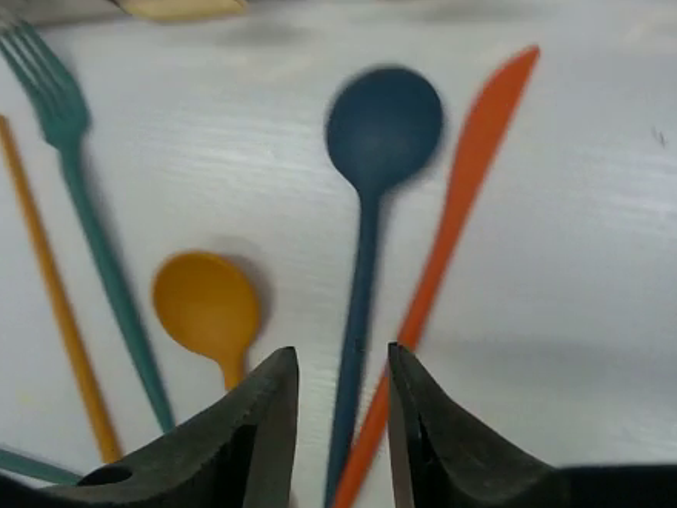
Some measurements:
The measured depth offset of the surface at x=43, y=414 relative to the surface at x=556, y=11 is 6.2 cm.
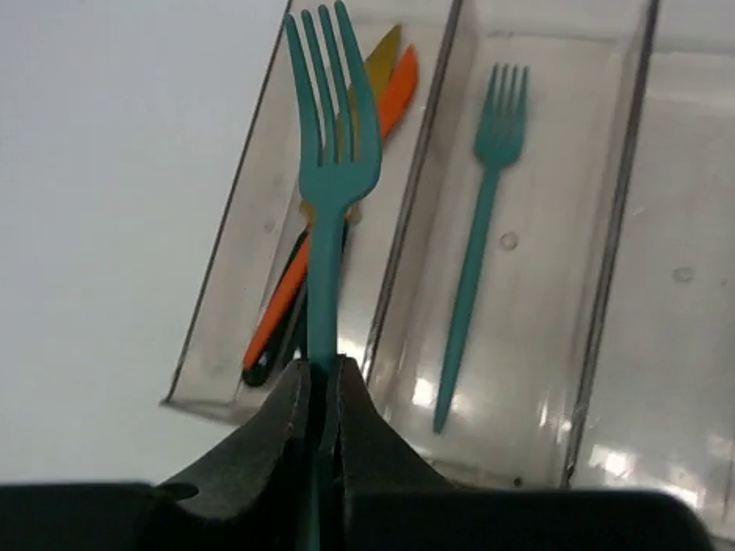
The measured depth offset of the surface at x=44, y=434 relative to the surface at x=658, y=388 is 5.1 cm.
